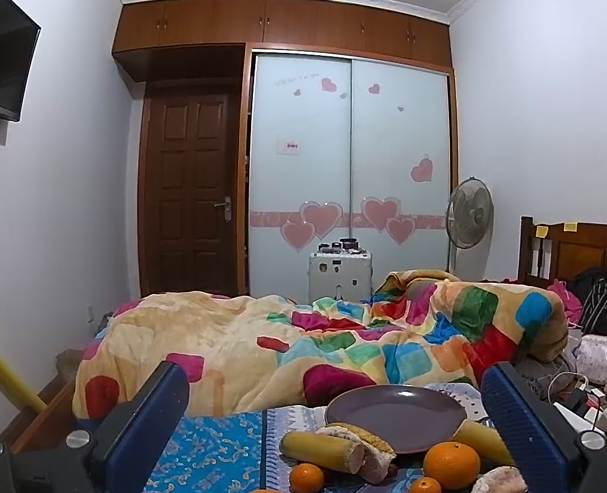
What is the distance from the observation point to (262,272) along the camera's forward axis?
2323mm

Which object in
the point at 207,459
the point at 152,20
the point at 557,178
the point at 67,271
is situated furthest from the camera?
the point at 152,20

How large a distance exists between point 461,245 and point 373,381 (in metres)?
1.515

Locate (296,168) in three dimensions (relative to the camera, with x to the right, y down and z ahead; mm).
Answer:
(-48, -519, 2307)

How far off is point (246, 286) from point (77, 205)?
1.229 metres

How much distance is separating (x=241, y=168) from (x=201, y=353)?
1646 mm

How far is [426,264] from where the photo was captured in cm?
241.3

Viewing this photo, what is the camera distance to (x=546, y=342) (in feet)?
2.478

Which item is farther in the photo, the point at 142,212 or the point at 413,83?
the point at 142,212

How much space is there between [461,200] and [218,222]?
185.4 cm

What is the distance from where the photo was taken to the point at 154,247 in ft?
9.150

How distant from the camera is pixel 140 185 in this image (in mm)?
2734

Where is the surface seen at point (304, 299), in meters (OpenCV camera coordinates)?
(0.004, 0.353, 2.344)

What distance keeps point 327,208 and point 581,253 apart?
1577 mm

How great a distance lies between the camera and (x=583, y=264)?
1.233 meters

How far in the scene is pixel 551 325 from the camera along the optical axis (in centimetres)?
73.1

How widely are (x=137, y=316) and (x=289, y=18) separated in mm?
2262

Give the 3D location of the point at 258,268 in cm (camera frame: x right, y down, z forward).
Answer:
(-29.5, 14.4, 232.1)

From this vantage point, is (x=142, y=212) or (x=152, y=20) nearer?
(x=152, y=20)

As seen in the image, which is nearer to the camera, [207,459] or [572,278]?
[207,459]

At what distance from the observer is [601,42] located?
959 millimetres

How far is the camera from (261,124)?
226.1 cm

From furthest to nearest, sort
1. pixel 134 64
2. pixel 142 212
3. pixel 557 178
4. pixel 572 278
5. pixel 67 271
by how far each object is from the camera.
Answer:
pixel 142 212
pixel 134 64
pixel 67 271
pixel 557 178
pixel 572 278
